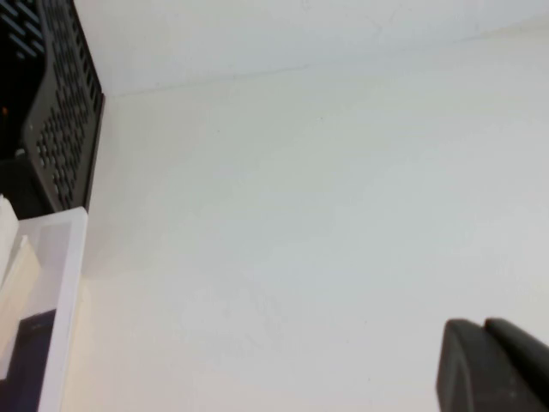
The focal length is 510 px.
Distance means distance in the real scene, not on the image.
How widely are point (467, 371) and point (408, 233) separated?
282 millimetres

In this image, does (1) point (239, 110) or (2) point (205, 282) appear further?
(1) point (239, 110)

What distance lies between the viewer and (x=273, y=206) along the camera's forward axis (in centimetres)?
39.8

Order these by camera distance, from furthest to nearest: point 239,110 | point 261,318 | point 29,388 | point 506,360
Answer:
point 239,110
point 261,318
point 29,388
point 506,360

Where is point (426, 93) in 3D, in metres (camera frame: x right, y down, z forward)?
(0.157, -0.116, 0.512)

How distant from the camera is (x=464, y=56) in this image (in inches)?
22.36

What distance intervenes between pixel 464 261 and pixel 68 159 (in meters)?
0.295

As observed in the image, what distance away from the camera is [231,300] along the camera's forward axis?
33.1 cm

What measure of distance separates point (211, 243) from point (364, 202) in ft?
0.395

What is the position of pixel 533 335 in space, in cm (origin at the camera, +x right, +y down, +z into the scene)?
(15.2, 7.1, 29.9)

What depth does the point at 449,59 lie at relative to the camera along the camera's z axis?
56.3cm

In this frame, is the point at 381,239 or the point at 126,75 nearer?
the point at 381,239

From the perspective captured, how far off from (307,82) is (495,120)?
188 mm

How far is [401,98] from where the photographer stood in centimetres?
50.9

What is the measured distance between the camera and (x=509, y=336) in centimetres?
10.3

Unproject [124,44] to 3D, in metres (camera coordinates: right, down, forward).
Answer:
(-0.147, -0.174, 0.539)

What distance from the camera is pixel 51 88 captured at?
38.6 cm

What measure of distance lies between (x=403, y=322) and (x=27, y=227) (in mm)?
235

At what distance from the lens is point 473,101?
19.54 inches

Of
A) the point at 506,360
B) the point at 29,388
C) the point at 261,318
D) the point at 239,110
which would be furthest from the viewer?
the point at 239,110

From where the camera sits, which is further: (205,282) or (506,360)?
(205,282)

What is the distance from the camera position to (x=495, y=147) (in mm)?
438

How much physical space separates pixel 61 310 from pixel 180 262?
4.05 inches
